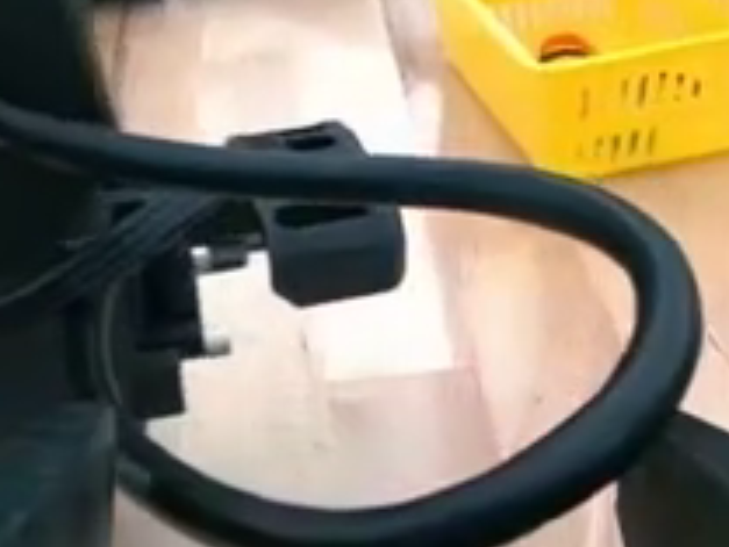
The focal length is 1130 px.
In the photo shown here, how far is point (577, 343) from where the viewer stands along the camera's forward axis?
1.167 feet

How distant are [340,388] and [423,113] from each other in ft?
0.58

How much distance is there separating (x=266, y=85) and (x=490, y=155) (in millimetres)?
125

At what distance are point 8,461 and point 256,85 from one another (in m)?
0.45

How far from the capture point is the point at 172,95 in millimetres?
522

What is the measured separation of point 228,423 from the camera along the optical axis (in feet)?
1.10

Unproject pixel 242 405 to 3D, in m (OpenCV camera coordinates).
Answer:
(-0.038, 0.040, 0.344)

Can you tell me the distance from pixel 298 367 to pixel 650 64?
16.6 cm

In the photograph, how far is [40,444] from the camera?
0.09 m

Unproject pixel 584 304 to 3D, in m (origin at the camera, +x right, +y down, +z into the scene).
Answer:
(0.070, 0.010, 0.372)

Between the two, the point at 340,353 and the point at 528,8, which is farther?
the point at 528,8

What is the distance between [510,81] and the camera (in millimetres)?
430

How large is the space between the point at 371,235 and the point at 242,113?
25.6 cm

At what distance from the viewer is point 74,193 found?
0.14 m

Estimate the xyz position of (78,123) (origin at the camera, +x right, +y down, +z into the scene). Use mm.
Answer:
(-35, -19, 137)

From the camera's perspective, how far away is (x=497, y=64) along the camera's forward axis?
443mm

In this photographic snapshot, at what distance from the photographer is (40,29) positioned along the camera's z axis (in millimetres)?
132

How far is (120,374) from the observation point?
0.19m

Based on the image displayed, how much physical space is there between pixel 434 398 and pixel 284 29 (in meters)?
0.29
